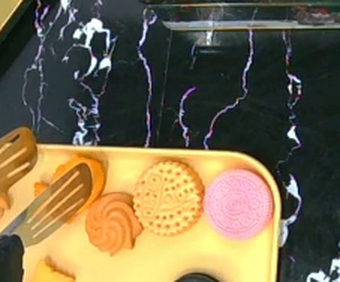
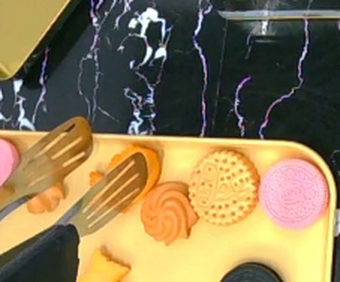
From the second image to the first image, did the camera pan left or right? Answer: Right
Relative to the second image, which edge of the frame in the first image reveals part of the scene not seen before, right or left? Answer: Right
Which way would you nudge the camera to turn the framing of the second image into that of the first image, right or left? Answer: Right
